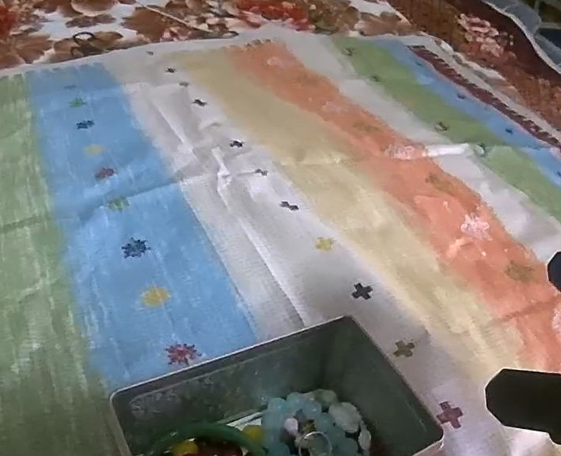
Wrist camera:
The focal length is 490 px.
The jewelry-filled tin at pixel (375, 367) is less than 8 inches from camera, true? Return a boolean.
false
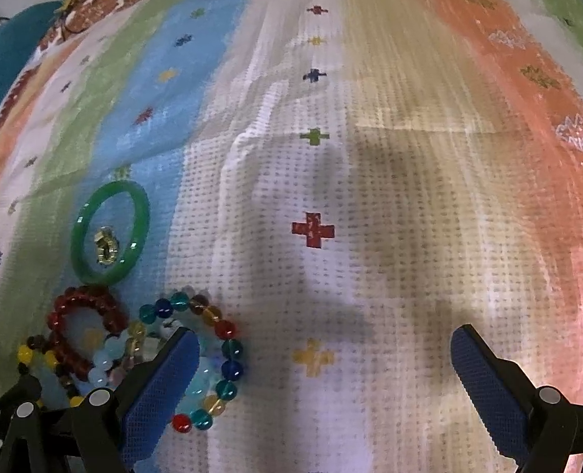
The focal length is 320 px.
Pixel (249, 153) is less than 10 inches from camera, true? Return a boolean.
true
